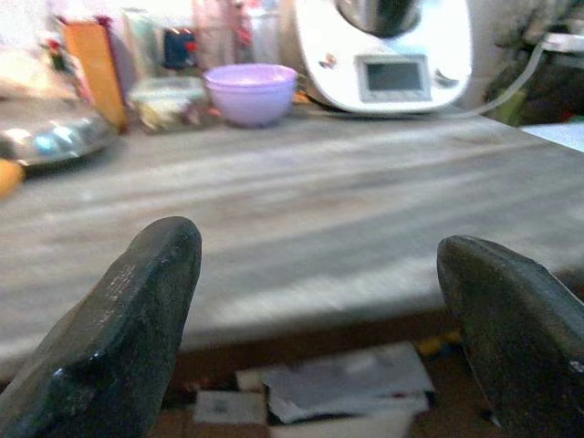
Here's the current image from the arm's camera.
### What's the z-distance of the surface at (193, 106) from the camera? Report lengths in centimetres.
54.7 centimetres

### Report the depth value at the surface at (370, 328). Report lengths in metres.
0.232 metres

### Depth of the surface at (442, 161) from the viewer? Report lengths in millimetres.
423 millimetres

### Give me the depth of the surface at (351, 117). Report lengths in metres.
0.595 metres

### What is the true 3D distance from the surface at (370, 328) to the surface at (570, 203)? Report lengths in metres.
0.237 metres

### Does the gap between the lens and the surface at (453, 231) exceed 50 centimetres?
Nope

